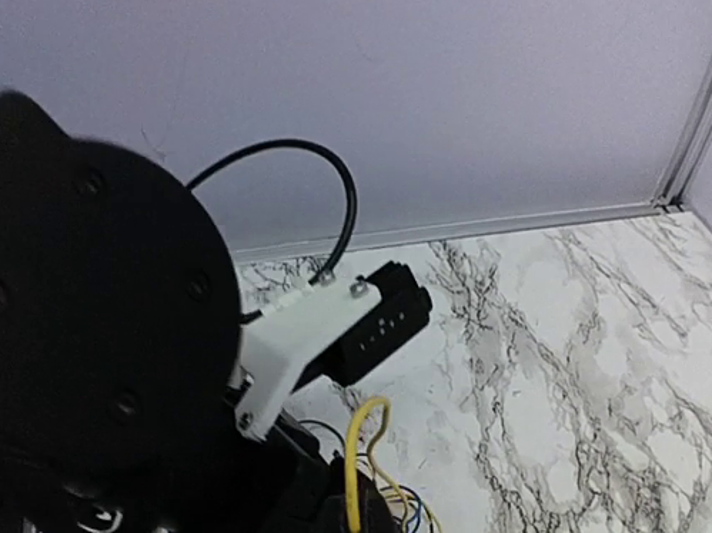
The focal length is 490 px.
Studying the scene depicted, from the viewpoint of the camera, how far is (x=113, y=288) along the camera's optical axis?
0.244ft

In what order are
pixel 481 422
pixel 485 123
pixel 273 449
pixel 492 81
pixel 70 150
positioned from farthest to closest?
pixel 485 123 → pixel 492 81 → pixel 481 422 → pixel 273 449 → pixel 70 150

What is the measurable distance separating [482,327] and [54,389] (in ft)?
1.189

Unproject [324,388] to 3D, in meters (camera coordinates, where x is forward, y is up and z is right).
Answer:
(0.346, -0.088, -0.022)

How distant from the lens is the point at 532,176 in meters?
0.526

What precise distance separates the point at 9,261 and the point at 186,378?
0.036 meters

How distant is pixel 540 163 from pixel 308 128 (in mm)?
262

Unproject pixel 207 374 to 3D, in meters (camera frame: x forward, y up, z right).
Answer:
(0.084, -0.019, -0.027)

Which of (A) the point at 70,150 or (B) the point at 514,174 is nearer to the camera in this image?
(A) the point at 70,150

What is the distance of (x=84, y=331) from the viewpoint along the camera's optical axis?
68 mm

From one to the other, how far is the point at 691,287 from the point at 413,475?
35.6 cm

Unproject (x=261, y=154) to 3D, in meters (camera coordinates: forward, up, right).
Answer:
(0.440, 0.103, -0.087)

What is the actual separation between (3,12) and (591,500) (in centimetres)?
56.7

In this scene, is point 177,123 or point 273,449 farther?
point 177,123

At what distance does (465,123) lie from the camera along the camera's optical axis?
18.11 inches

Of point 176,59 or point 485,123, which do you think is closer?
point 176,59

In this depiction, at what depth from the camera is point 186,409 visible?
0.079 meters

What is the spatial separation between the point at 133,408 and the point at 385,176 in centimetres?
43.4

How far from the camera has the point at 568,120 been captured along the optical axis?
1.573 ft

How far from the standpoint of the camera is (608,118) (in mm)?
489

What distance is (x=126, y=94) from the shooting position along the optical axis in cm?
36.4

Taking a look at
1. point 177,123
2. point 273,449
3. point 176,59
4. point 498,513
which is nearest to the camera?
point 273,449

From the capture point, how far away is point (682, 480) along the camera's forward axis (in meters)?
0.287
